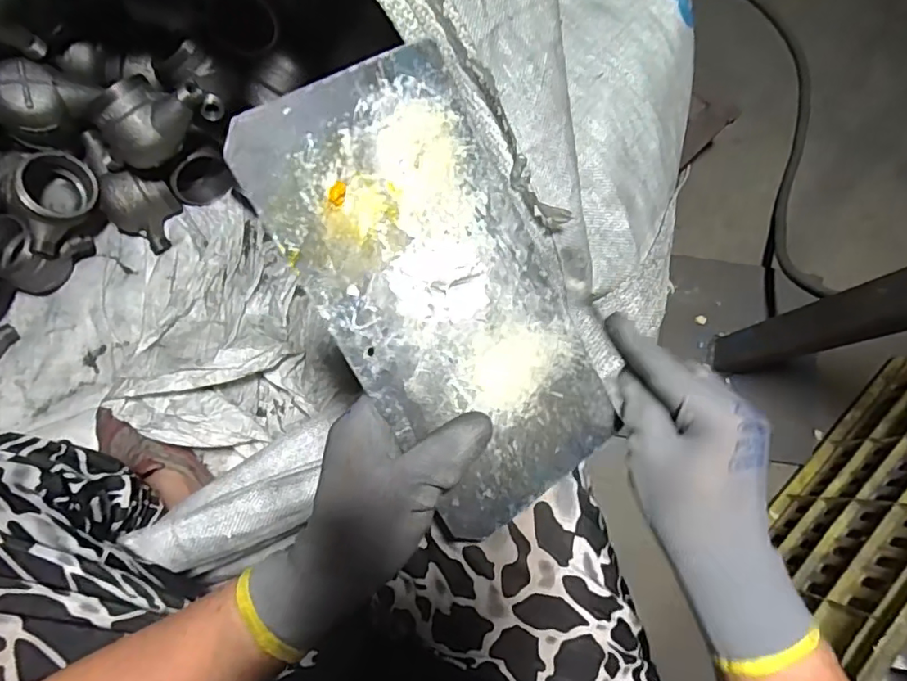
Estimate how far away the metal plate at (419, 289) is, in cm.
27.8
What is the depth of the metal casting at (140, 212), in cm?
70.1
